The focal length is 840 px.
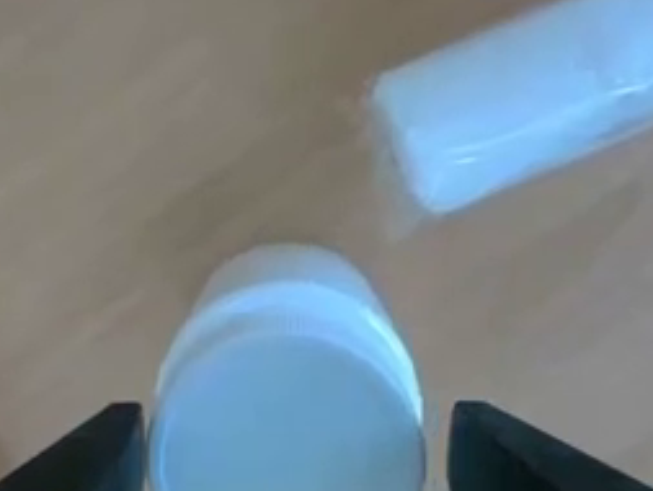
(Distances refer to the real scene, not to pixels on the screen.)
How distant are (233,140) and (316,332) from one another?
7.5 cm

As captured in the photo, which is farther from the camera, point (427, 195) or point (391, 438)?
point (427, 195)

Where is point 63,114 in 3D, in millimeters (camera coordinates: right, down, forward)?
(-53, -27, 165)

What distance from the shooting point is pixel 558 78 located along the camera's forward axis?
5.83 inches

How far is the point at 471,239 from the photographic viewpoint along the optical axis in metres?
0.173

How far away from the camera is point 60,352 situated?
0.563 feet

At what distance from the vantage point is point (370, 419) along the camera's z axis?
4.00 inches

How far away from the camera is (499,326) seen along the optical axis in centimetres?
17.6

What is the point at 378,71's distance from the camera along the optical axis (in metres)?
0.167

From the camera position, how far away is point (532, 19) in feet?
0.499

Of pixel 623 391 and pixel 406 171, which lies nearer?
pixel 406 171

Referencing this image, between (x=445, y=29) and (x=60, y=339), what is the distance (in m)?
0.099

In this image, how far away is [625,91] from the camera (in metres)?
0.148

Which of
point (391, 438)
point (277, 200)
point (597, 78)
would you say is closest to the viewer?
point (391, 438)

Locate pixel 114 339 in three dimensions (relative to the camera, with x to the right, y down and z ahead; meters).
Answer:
(-0.045, 0.020, 0.172)

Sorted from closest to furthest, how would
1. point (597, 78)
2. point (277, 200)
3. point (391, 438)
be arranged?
1. point (391, 438)
2. point (597, 78)
3. point (277, 200)

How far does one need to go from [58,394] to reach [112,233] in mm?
37

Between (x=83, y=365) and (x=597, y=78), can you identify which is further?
(x=83, y=365)

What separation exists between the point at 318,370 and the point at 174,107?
0.082 meters

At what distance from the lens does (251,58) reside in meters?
0.165

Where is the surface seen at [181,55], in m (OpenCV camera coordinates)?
(-0.029, -0.037, 0.164)

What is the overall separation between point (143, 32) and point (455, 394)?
9.7cm

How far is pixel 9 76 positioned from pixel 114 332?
0.186 feet
